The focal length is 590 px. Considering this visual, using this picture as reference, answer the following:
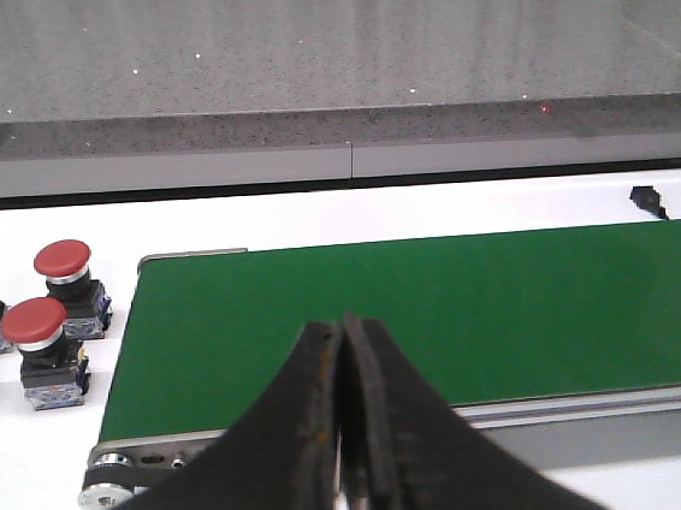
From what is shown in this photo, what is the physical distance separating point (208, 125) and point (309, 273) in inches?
8.98

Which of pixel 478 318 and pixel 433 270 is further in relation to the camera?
pixel 433 270

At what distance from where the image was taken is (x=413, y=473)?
6.7 cm

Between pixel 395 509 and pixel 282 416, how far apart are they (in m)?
0.020

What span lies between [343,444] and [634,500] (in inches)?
12.91

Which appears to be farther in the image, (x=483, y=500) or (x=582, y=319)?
(x=582, y=319)

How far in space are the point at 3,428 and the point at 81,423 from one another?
5.1cm

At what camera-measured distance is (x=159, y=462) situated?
32.0cm

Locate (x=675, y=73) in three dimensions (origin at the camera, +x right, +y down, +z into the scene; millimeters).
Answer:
(353, -191, 619)

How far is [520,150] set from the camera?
628 millimetres

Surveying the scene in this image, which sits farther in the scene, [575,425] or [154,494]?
[575,425]

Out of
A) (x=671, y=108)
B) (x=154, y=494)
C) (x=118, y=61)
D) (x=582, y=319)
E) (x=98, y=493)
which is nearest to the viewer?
(x=154, y=494)

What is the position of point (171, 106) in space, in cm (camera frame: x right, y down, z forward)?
(-16.5, -14.5, 56.9)

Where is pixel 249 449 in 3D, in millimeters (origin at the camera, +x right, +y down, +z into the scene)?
(-11, 23, 71)

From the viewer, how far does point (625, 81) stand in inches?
23.88

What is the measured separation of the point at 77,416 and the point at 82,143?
279 mm

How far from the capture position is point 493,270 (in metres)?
0.419

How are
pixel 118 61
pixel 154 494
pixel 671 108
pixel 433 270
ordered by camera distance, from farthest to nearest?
pixel 118 61
pixel 671 108
pixel 433 270
pixel 154 494

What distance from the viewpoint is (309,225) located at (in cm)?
58.0

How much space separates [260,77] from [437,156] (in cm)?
20.7

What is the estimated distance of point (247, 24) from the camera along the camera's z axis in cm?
76.2

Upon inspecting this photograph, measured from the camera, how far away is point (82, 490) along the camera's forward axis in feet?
0.981

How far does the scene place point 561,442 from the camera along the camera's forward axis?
0.393 meters
